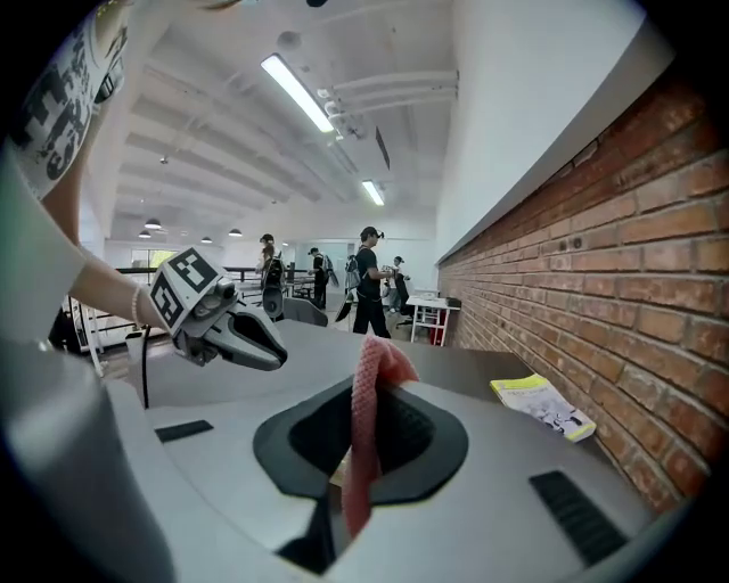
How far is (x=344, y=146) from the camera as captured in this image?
6.893 feet

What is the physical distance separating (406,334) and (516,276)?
271.8 cm

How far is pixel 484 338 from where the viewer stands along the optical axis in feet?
3.256

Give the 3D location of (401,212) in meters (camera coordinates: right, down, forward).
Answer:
(1.047, -2.312, 4.912)

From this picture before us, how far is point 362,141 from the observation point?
198.9 centimetres

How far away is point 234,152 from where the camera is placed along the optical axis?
2374 mm

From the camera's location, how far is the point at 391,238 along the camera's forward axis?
16.681 ft

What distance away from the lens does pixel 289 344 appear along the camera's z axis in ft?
2.159

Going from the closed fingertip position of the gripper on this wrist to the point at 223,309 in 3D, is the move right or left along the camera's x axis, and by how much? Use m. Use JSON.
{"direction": "left", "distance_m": 0.184}

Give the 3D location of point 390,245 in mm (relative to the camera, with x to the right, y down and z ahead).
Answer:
(702, -1307, 5113)

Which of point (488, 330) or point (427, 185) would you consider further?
point (427, 185)

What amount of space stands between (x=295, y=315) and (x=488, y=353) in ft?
4.482

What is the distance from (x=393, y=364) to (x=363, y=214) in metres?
5.601

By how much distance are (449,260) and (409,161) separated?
2.036 meters

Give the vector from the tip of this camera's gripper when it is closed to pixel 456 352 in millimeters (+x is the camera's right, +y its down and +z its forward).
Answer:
(385, 221, 547)

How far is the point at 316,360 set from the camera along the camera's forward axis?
0.558 meters

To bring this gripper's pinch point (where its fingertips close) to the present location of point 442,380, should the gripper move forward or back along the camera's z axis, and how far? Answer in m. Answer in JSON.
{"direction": "forward", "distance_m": 0.350}

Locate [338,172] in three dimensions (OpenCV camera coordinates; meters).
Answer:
(-0.680, -2.780, 3.624)

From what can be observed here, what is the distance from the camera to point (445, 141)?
6.828 ft

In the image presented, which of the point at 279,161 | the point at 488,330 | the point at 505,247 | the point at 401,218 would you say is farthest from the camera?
the point at 401,218

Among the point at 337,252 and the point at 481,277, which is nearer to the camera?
the point at 481,277

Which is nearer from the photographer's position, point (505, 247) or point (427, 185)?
point (505, 247)

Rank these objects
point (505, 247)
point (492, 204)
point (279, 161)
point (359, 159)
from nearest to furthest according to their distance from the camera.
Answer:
point (492, 204), point (505, 247), point (359, 159), point (279, 161)

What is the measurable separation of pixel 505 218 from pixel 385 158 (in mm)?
2424

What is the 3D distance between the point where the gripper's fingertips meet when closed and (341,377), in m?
0.426

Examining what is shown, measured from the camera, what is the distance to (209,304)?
16.4 cm

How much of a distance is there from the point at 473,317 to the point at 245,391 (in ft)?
5.089
